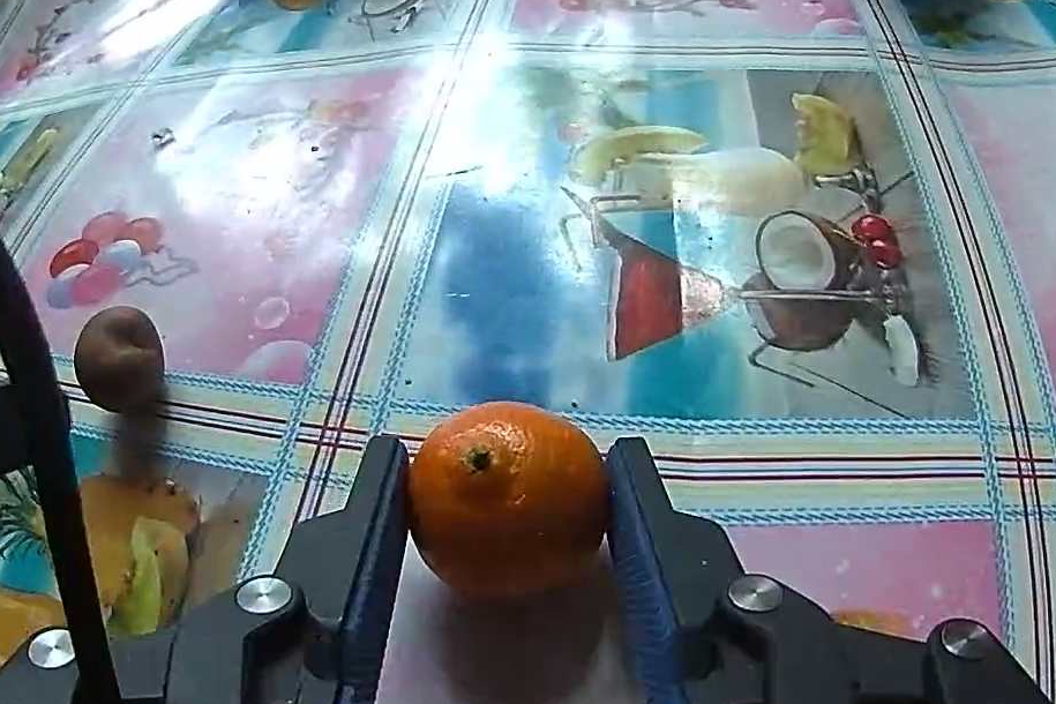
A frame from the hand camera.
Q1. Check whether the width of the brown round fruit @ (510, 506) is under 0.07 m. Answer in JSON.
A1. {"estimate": true}

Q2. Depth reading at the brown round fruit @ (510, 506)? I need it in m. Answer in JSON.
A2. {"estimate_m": 0.102}

